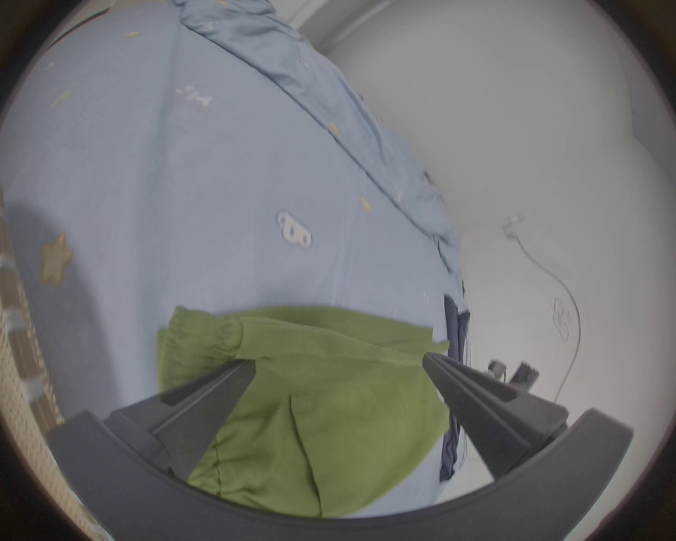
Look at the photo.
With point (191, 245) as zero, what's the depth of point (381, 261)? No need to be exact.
approximately 212 millimeters
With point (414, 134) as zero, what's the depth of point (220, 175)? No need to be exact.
approximately -929 millimeters
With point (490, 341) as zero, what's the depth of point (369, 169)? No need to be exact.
approximately -359 millimeters
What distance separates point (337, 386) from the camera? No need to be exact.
approximately 164 millimeters
